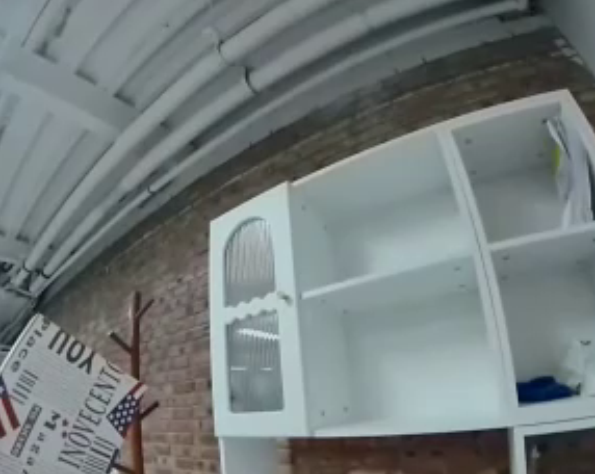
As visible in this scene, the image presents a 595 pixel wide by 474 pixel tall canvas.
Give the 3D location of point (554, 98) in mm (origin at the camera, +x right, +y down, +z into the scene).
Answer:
(543, -346, 597)

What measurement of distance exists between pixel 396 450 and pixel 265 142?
1.421m

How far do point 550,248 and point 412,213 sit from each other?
426 millimetres

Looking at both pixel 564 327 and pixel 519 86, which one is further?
pixel 519 86

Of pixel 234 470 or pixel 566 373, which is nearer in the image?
pixel 566 373

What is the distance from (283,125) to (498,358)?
137.5cm

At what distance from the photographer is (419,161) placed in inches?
31.71

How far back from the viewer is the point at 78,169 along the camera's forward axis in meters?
2.068

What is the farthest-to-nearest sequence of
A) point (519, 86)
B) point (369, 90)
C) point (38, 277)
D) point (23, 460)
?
point (38, 277) > point (369, 90) > point (519, 86) > point (23, 460)

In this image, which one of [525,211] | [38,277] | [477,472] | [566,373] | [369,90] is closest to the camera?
[566,373]

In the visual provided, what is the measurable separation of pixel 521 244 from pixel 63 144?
7.885 ft

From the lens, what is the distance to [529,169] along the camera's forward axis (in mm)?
787

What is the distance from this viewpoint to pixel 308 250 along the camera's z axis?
85.2cm

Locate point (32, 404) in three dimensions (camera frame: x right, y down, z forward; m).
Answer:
(-0.286, 0.151, 0.241)

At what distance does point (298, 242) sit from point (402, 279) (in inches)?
11.12

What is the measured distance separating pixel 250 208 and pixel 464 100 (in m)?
0.849

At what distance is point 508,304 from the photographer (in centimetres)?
68.1

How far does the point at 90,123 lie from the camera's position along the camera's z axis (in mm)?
1546

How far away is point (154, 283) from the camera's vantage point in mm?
1684

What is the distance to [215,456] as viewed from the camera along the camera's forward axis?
1.032m

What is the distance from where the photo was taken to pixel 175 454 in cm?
115.2

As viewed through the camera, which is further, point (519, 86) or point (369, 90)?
point (369, 90)

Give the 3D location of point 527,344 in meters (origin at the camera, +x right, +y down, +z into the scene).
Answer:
(0.550, 0.216, 0.617)
